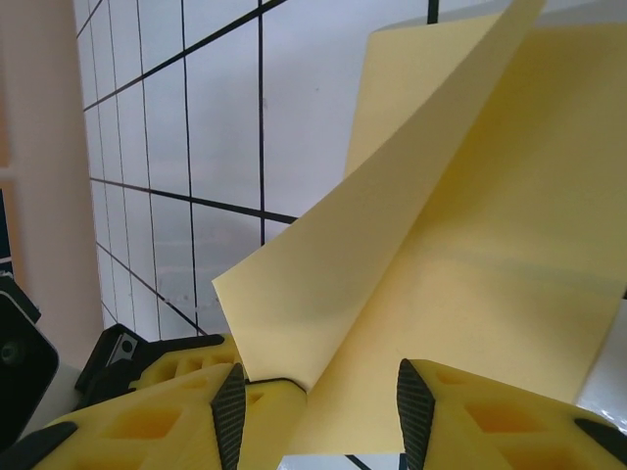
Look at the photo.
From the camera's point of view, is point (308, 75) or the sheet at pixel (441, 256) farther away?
Point (308, 75) is further.
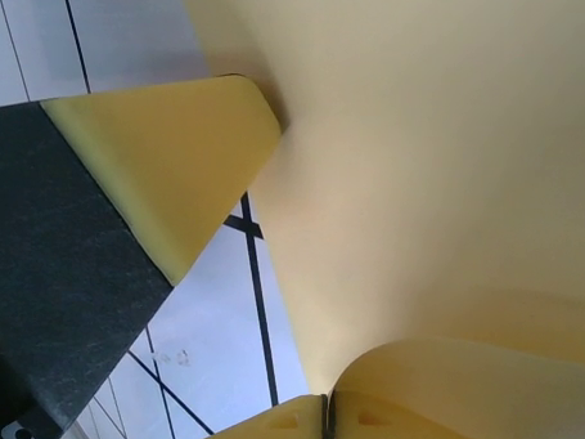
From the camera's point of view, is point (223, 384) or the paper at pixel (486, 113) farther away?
Point (223, 384) is further.
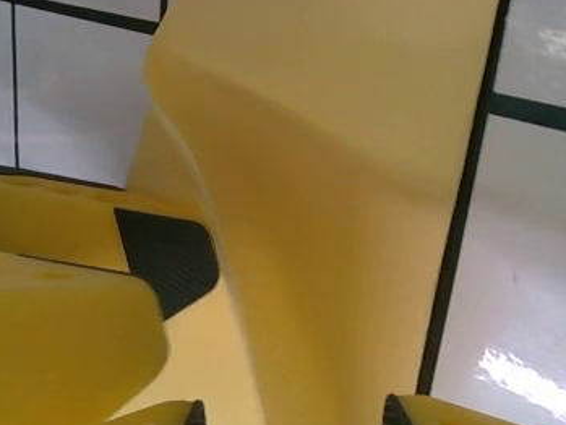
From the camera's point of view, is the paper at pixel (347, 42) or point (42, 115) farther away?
Point (42, 115) is further.
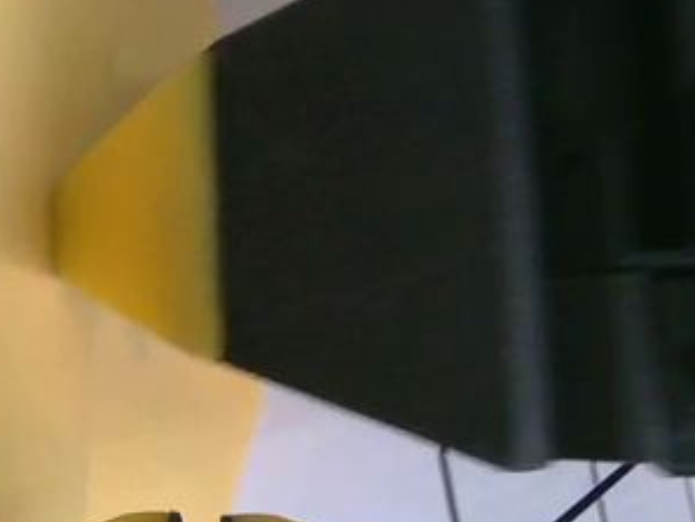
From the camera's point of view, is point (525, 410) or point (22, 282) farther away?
Point (22, 282) is further.
